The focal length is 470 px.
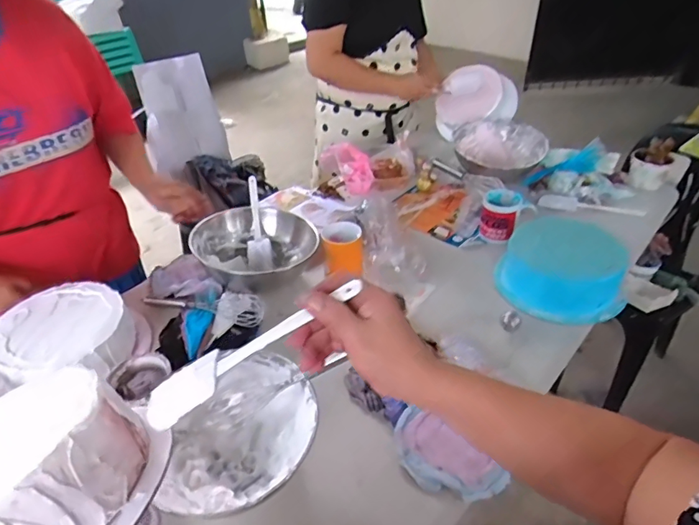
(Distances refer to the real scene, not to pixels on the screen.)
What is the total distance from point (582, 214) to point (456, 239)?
13.35 inches

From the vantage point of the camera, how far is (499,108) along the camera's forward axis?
1.336 meters

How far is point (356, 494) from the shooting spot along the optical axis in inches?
24.63

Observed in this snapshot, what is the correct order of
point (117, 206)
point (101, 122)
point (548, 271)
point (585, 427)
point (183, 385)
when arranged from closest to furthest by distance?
point (585, 427) → point (183, 385) → point (548, 271) → point (101, 122) → point (117, 206)

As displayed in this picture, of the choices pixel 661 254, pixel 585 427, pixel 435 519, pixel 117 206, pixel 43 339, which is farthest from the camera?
pixel 661 254

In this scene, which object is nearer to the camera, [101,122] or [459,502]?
[459,502]

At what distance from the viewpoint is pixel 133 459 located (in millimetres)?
408

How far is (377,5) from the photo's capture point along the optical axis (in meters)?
1.323

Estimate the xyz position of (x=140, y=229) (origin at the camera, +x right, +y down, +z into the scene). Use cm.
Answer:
(-98.7, -15.4, 223.9)

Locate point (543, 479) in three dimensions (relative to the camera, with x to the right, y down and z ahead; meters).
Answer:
(0.145, 0.161, 0.352)

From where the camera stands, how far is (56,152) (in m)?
0.845

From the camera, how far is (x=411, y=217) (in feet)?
3.773

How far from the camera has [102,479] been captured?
370mm

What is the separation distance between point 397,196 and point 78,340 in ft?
2.574

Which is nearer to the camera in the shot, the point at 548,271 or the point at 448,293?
the point at 548,271

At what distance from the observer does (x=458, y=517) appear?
0.595 metres

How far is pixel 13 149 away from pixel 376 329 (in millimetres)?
782

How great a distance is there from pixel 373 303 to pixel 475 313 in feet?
2.338

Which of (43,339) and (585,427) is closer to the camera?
(585,427)

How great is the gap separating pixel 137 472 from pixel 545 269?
70.8 centimetres

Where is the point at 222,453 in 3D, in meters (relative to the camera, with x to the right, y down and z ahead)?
(-0.181, 0.272, 0.673)

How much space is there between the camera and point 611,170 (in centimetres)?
118.2

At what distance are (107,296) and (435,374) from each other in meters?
0.676
